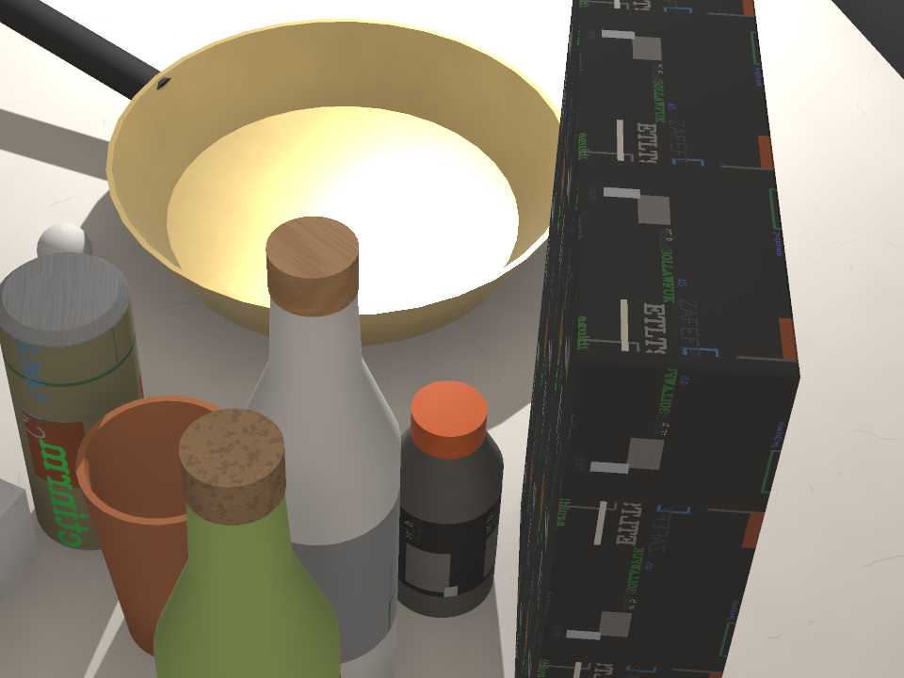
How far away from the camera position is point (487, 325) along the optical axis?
85.8cm

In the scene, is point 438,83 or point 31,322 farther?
point 438,83

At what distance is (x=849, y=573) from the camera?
0.756 metres

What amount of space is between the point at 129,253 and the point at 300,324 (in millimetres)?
353

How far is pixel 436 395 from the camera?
677 millimetres

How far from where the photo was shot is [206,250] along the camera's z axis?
88.4 centimetres

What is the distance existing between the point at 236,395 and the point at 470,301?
0.399 ft

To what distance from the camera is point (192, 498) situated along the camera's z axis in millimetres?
489

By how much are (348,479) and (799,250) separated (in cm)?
39.5

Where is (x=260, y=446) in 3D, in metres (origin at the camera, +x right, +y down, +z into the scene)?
(-0.055, 0.031, 0.489)

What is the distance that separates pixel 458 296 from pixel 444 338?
48 millimetres

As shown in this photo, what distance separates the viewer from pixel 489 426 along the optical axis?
0.810m

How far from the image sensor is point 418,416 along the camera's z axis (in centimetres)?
66.8

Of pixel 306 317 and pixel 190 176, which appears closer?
pixel 306 317

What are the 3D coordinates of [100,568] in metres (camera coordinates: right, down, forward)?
(-0.152, 0.099, 0.743)

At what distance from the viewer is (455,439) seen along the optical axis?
0.663 meters

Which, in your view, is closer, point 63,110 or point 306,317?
point 306,317
